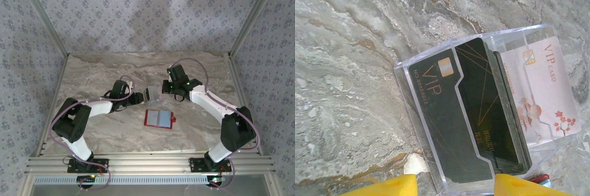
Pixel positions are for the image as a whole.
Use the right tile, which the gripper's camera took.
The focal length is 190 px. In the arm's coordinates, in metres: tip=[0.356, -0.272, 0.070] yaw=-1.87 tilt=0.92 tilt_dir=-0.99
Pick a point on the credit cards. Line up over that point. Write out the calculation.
Credit cards: at (462, 112)
Spot straight below the gripper: (407, 175)
Offset right in the picture: about 0.021 m
Offset up in the picture: about 0.042 m
Picture right, in the arm's axes = (cos(yaw), sin(yaw)) = (cos(-1.87), sin(-1.87)) = (-0.295, -0.956)
Picture up, in the arm's axes = (-sin(yaw), cos(yaw)) = (0.956, -0.295)
Move = offset right * picture right + offset up * picture up = 0.021 * (-0.295, -0.956) + 0.042 * (0.956, -0.295) = (0.034, -0.032) m
Target = tip + move = (0.356, -0.272) + (0.034, -0.032) = (0.390, -0.304) m
Distance to move = sqrt(0.034^2 + (-0.032)^2) = 0.047 m
Lined up before moving (within 0.02 m)? 0.047 >= 0.02, so no
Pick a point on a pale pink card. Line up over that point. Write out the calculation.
Pale pink card: at (547, 93)
Spot straight below the gripper: (407, 175)
Offset right in the picture: about 0.101 m
Offset up in the picture: about 0.067 m
Picture right, in the arm's axes = (cos(yaw), sin(yaw)) = (cos(-1.87), sin(-1.87)) = (-0.295, -0.956)
Picture up, in the arm's axes = (-sin(yaw), cos(yaw)) = (0.956, -0.295)
Move = offset right * picture right + offset up * picture up = 0.101 * (-0.295, -0.956) + 0.067 * (0.956, -0.295) = (0.034, -0.116) m
Target = tip + move = (0.356, -0.272) + (0.034, -0.116) = (0.390, -0.388) m
Distance to move = sqrt(0.034^2 + (-0.116)^2) = 0.121 m
Lined up before moving (within 0.02 m)? 0.121 >= 0.02, so no
